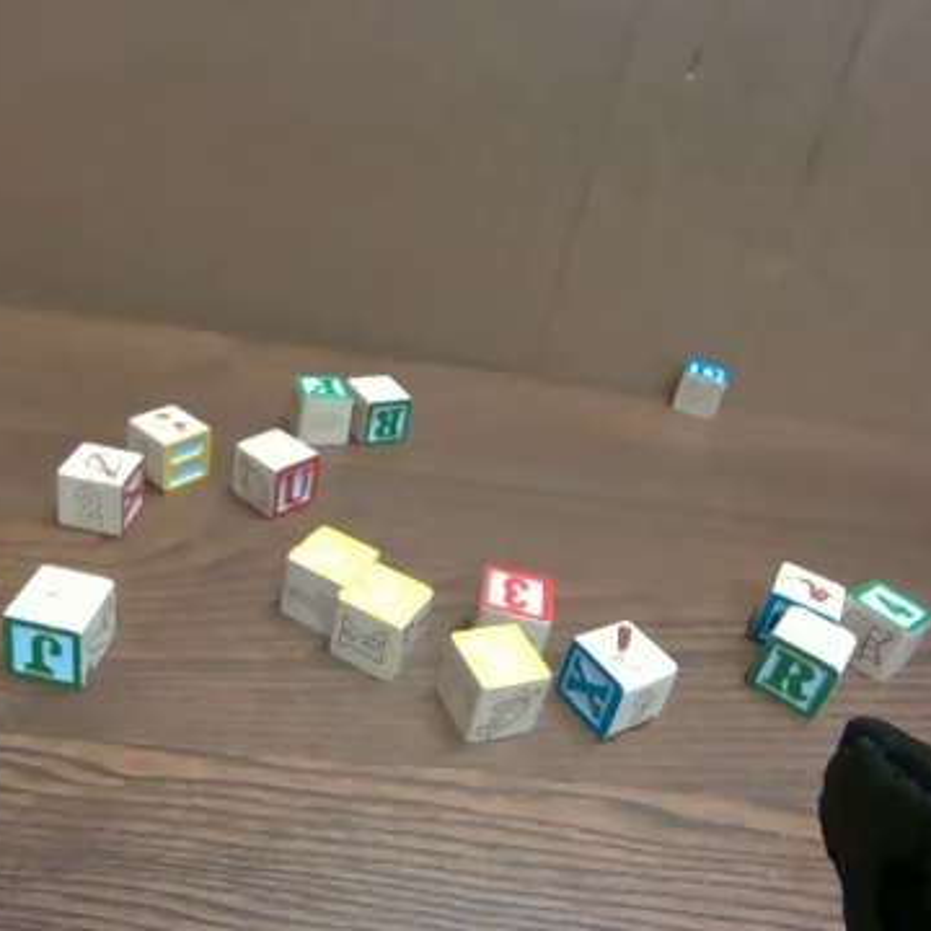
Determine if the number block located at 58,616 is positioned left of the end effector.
Yep.
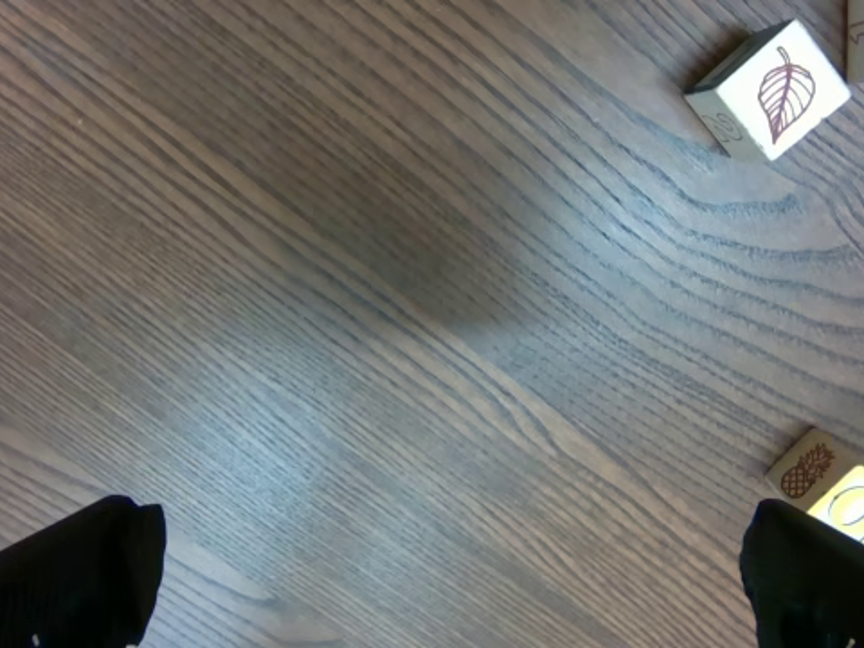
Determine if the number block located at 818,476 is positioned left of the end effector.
Nope.
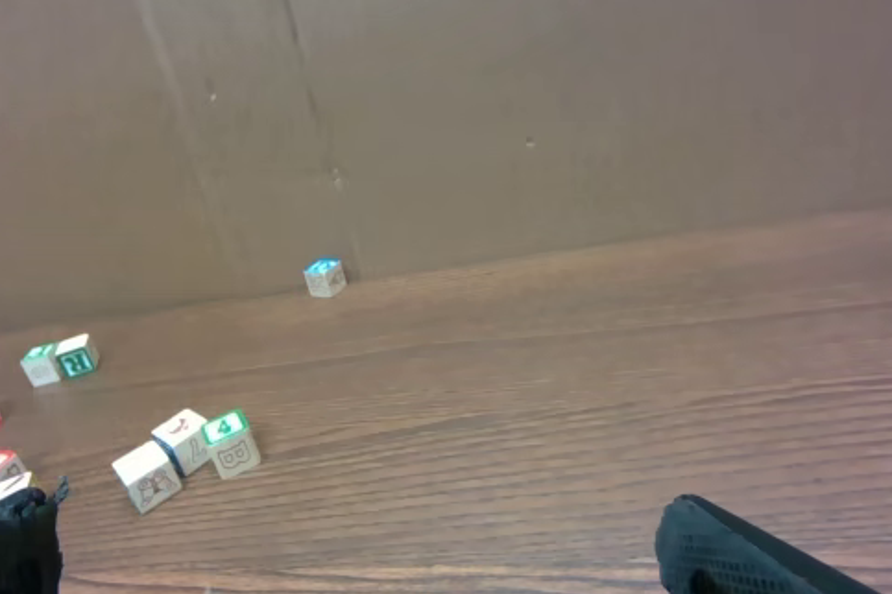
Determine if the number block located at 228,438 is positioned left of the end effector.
Yep.
